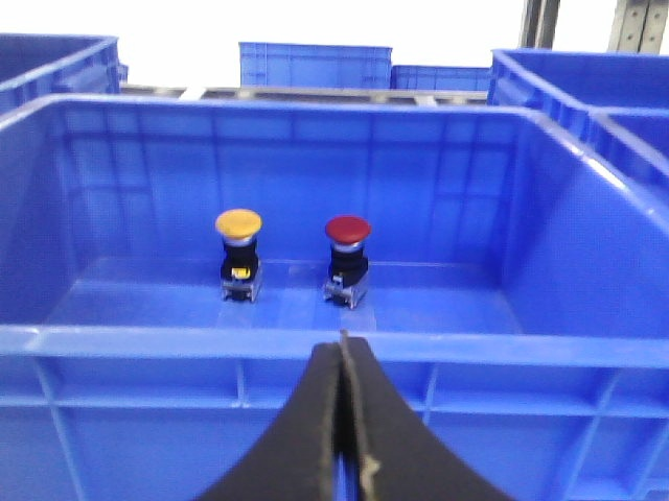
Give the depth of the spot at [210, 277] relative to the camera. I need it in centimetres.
Around 49.5 cm
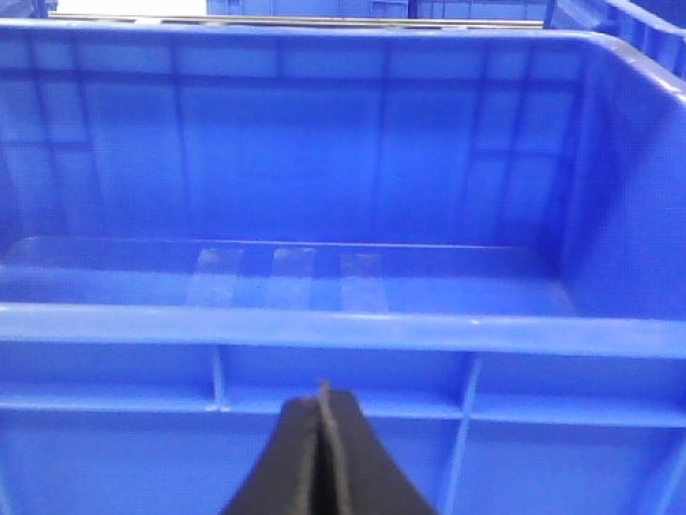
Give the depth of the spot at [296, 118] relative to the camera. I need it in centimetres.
Around 46.3 cm
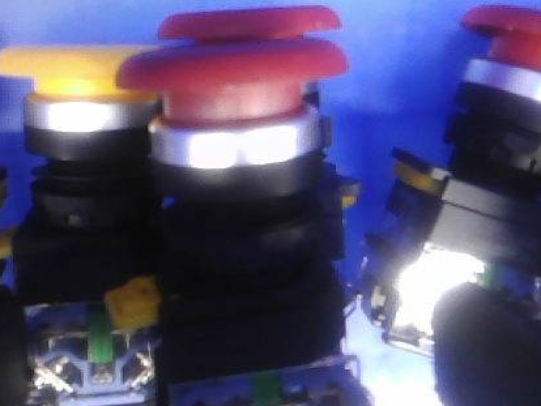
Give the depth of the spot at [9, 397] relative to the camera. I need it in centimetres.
Around 9.7 cm
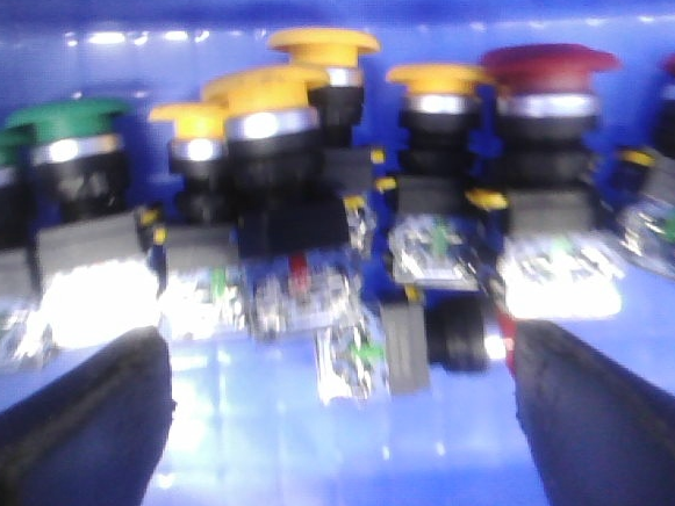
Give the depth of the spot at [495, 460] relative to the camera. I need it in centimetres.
Around 24.4 cm
